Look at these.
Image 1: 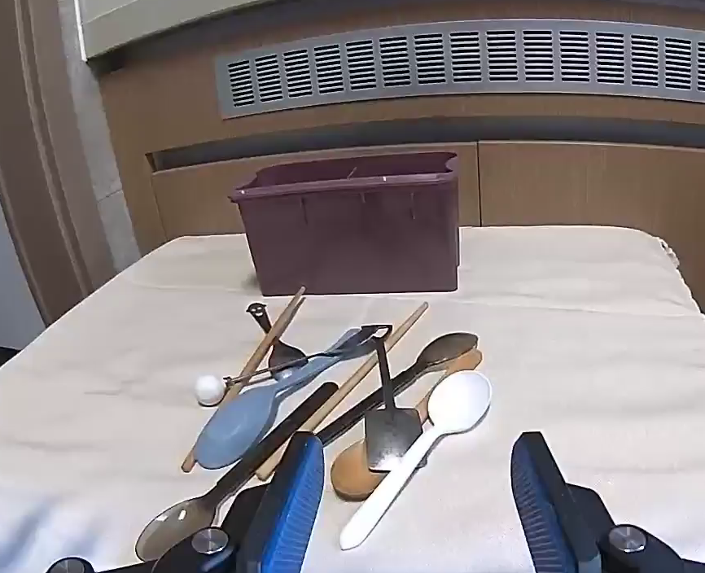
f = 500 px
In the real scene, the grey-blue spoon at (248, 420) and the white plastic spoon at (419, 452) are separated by 4.1 in, point to point.
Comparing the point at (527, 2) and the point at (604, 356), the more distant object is the point at (527, 2).
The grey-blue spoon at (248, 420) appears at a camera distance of 11.3 in.
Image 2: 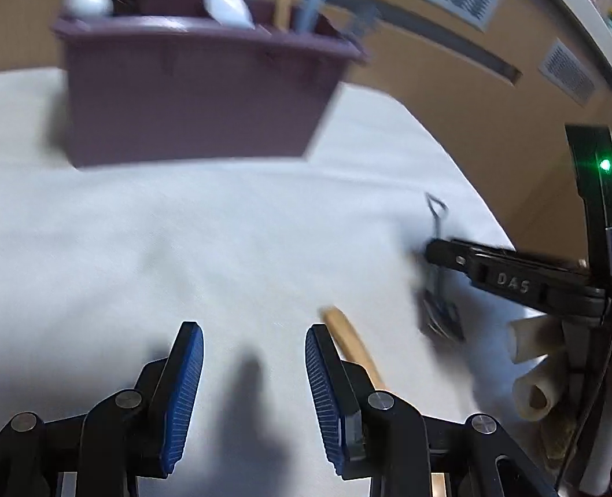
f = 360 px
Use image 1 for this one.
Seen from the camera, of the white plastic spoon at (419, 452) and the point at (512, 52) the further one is the point at (512, 52).
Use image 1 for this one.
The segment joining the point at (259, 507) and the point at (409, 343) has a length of 10.8 in.
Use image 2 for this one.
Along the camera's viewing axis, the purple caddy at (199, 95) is 7.4 in out.
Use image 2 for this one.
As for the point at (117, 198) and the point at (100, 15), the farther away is the point at (117, 198).
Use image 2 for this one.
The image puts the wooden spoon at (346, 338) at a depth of 7.4 in.
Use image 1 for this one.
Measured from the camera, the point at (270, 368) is 13.5 in away.
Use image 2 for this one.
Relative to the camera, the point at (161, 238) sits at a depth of 7.3 in.
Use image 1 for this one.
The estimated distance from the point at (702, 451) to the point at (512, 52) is 16.1 in.
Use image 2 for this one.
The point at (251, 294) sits 7.3 in from the camera.
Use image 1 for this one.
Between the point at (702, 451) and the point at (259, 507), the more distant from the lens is the point at (702, 451).
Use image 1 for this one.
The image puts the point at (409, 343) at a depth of 14.0 in.
